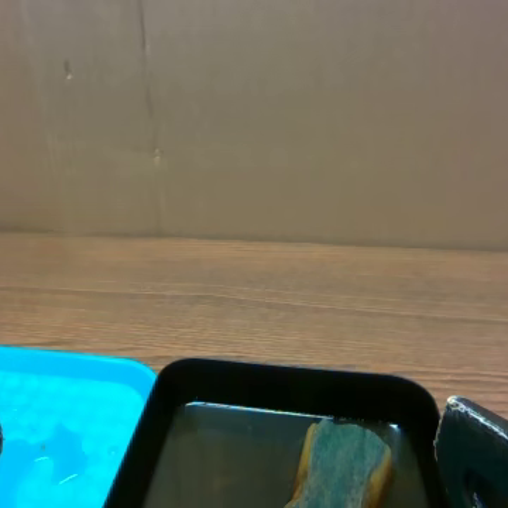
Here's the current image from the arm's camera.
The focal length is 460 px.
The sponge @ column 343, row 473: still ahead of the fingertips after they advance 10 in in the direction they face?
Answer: no
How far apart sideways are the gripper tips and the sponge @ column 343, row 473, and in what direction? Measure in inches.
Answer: 2.9 in to the right
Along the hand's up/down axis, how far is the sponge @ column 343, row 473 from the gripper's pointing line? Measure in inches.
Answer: 6.2 in down
